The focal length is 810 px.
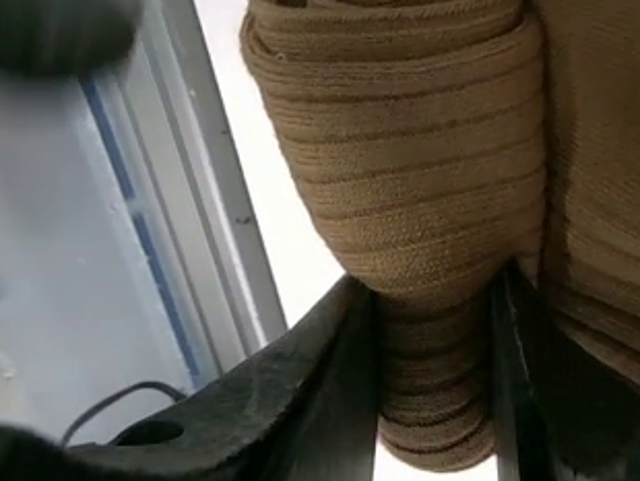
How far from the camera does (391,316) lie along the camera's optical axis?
5.23 inches

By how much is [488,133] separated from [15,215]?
0.404 meters

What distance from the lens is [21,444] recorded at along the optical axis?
0.041m

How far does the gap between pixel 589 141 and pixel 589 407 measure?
0.167ft

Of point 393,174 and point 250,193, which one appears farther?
point 250,193

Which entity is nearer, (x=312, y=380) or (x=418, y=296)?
(x=312, y=380)

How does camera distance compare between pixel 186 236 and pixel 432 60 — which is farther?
pixel 186 236

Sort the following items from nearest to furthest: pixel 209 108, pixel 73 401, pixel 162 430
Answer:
pixel 162 430
pixel 209 108
pixel 73 401

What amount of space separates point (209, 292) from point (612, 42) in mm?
209

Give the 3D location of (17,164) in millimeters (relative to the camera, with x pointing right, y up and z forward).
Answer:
(-144, 38, 420)

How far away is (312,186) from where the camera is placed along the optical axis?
127mm

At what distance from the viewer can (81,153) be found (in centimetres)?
32.5

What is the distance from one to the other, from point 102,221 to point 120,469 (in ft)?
1.006

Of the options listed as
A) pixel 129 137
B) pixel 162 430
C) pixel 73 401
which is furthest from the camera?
pixel 73 401

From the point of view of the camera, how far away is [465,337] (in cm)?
13.5

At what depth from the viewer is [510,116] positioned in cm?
11.9

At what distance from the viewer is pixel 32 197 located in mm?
426

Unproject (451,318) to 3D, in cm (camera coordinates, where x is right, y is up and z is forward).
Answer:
(2.2, -1.3, 13.3)

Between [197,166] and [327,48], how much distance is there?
0.142 metres

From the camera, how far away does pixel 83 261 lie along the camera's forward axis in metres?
0.398

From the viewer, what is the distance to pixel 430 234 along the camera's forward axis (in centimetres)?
12.5

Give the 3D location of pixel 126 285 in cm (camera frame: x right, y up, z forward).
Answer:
(-7.7, -1.8, 35.5)
